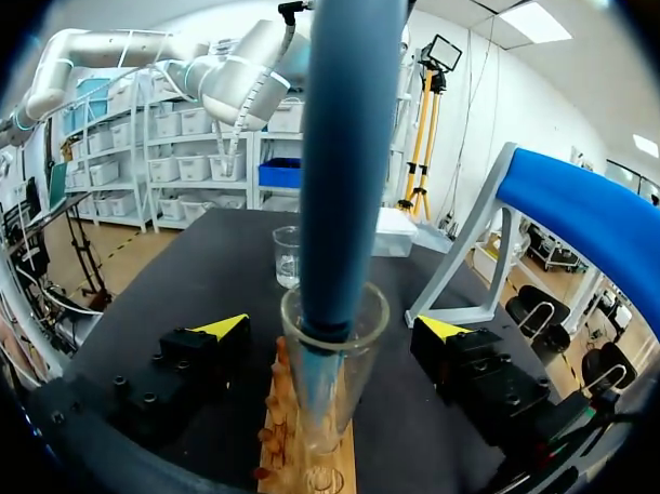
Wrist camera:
Which of the point at x=451, y=209 and the point at x=463, y=277 is the camera farther from?
[A] the point at x=463, y=277
[B] the point at x=451, y=209
B

What's the range from the camera to the point at x=176, y=182?
[A] 6ft
[B] 3ft
A

From where this photo was taken, how far away is the point at x=418, y=63?
[A] 4ft
[B] 5ft
[C] 2ft
A

From where this photo was taken, how far away is the point at x=493, y=131?
[A] 3ft
[B] 6ft
[C] 2ft
B

What's the straight distance from the point at x=176, y=182 over to the point at x=454, y=95?
[A] 4ft
[B] 10ft
B

Depth of the point at x=515, y=306 from the viewer?
[A] 1ft
[B] 3ft
B

The point at x=454, y=95 is how far from the camera?
[A] 4ft
[B] 2ft
[C] 6ft
C

